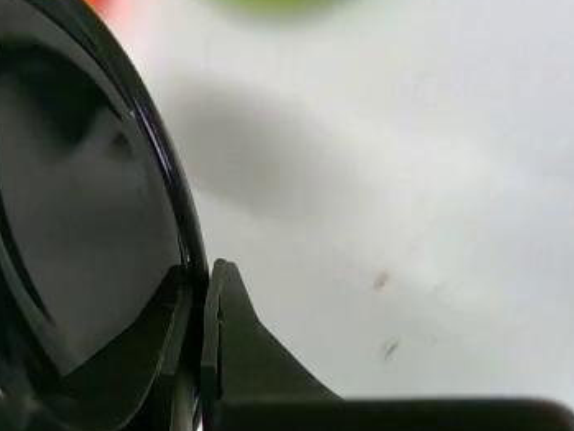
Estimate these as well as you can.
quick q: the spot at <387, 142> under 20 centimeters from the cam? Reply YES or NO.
NO
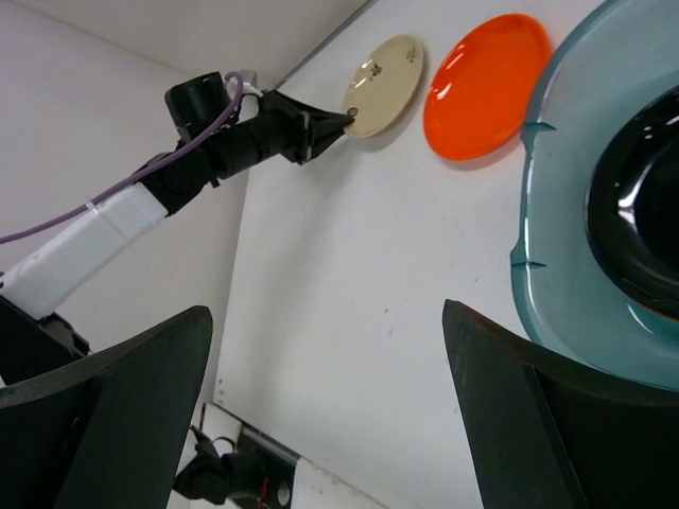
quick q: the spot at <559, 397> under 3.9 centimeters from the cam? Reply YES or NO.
NO
